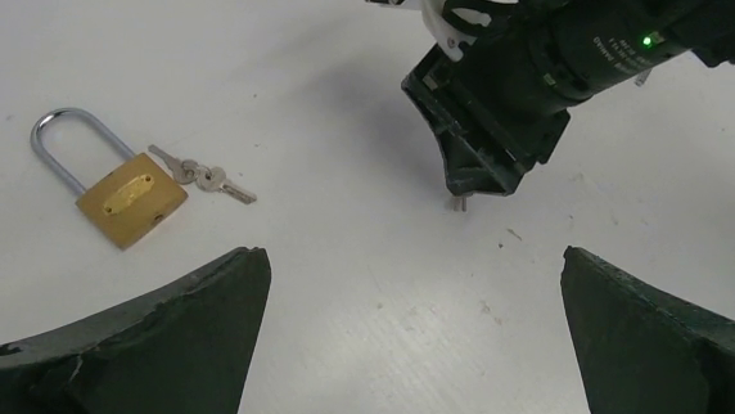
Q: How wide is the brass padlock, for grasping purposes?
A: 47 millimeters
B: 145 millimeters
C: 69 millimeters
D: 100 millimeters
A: A
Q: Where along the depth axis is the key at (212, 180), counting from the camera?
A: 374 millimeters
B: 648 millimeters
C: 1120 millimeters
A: A
